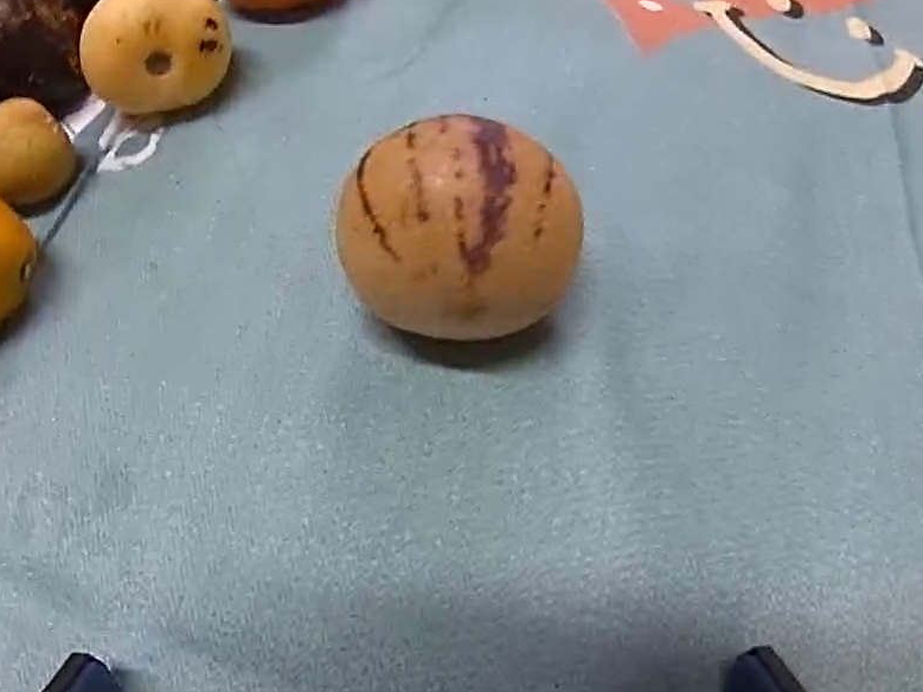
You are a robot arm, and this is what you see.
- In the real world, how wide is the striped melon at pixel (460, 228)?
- 1.6 inches
